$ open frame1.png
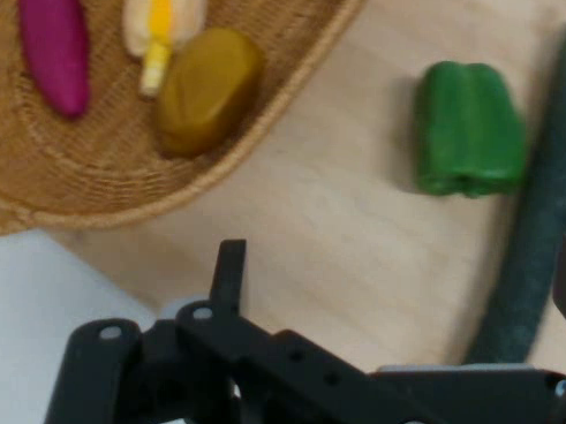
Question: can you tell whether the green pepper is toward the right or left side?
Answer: right

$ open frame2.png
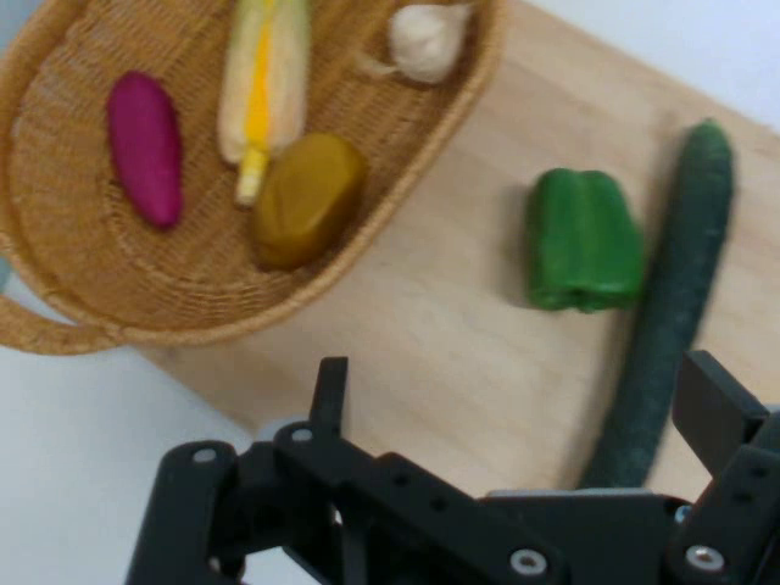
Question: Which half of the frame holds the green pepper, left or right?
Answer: right

